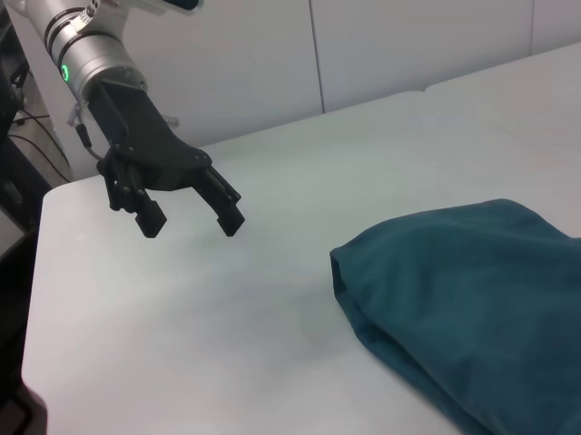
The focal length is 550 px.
pixel [137, 258] depth from viewpoint	23.2 inches.
pixel [472, 236] depth from viewpoint	20.5 inches.
pixel [485, 159] depth from viewpoint	25.2 inches.
pixel [62, 207] depth from viewpoint	28.4 inches.
